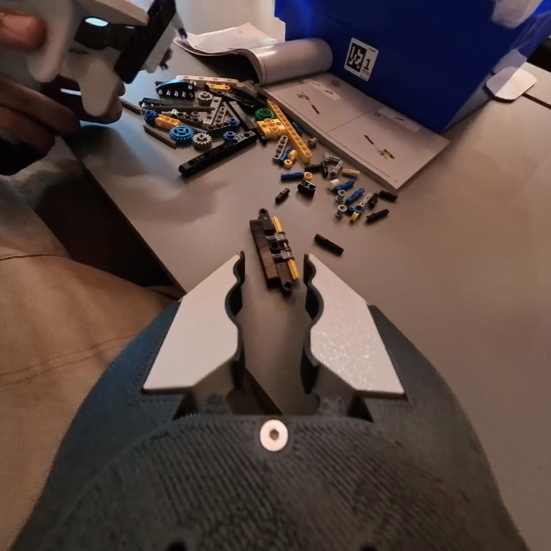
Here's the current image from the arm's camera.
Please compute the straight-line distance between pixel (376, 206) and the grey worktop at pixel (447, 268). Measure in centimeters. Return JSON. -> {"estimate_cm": 7.6}
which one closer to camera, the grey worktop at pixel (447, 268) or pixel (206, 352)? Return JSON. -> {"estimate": "pixel (206, 352)"}
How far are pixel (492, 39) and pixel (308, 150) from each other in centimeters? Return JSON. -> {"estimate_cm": 17.8}
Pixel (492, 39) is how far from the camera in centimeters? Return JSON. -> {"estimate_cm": 19.9}
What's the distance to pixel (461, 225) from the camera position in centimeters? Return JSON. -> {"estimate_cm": 20.7}
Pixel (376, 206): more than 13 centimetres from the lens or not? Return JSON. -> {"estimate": true}
